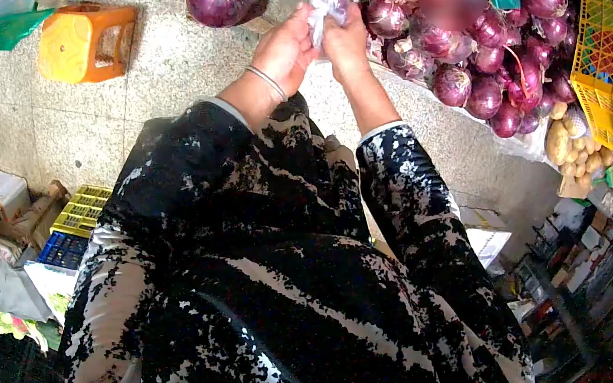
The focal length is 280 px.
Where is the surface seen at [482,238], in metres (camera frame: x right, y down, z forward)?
(1.113, 0.296, 1.509)

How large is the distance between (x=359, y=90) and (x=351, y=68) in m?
0.030

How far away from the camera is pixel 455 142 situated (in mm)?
1427

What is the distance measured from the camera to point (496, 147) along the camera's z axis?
0.779 meters

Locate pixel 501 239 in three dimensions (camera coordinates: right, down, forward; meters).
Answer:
(1.332, 0.333, 1.572)

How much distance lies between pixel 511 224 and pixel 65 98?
320.2 centimetres

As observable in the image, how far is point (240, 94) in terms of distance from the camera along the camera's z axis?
27.3 cm

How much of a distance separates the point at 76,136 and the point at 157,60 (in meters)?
0.598

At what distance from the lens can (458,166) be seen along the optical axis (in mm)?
1532

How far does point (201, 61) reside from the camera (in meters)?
0.977

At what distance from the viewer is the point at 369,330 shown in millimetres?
162

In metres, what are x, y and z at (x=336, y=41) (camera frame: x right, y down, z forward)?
(0.041, -0.185, 0.315)

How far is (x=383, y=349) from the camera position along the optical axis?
15.1cm

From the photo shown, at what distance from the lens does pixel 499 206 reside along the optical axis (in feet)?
6.004

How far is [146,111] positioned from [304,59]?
98.6cm

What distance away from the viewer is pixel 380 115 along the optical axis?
1.095 feet
